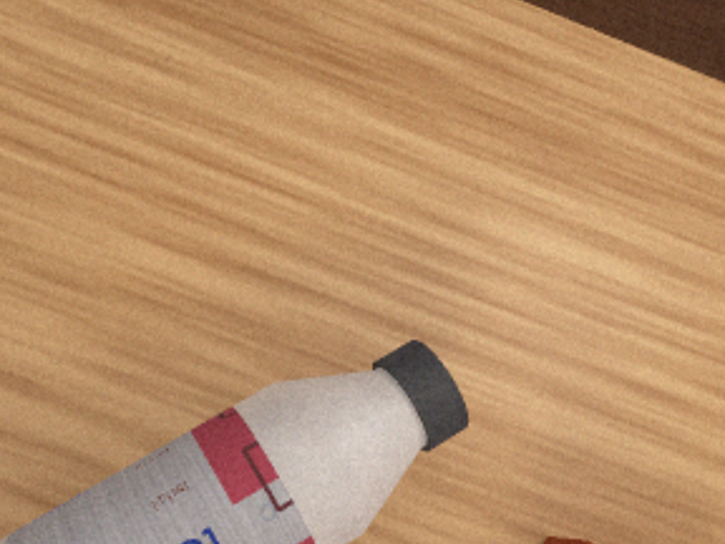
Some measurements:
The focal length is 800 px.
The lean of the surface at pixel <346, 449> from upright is 67°.
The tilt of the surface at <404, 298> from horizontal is 0°.
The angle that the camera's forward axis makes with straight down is 19°.
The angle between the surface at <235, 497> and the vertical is 84°.
